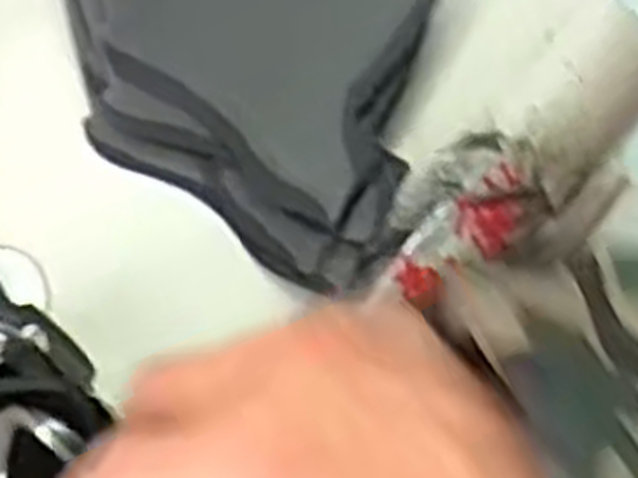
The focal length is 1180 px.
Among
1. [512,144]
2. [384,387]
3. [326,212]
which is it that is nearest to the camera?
[384,387]

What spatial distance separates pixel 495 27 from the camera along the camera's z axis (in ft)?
1.331

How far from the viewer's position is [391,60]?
37.8 cm

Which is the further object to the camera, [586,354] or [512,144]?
[512,144]

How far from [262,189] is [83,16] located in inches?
3.27

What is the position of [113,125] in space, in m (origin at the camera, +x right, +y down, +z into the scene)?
(-0.068, -0.037, 0.383)

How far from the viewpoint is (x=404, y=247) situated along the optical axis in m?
0.388

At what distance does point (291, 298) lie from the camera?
1.239 ft

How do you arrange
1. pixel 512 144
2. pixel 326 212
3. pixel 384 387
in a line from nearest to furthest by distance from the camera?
1. pixel 384 387
2. pixel 326 212
3. pixel 512 144

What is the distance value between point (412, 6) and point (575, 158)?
0.080 meters

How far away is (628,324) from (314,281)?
10.9 centimetres

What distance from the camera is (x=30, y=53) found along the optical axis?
39.7 centimetres

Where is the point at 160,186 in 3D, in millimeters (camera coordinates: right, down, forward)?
(-52, -17, 385)

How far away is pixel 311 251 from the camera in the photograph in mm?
372

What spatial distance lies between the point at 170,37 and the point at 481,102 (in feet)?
0.349

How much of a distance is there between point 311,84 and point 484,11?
0.072 metres

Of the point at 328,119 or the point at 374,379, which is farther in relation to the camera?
the point at 328,119

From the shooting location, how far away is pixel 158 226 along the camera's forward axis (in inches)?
15.19

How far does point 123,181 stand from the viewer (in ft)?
1.272

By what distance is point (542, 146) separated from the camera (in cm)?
40.3

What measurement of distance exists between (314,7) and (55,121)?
0.316 ft

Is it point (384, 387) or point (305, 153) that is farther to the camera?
point (305, 153)

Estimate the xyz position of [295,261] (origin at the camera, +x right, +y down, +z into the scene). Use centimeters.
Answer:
(-0.8, 0.7, 37.4)
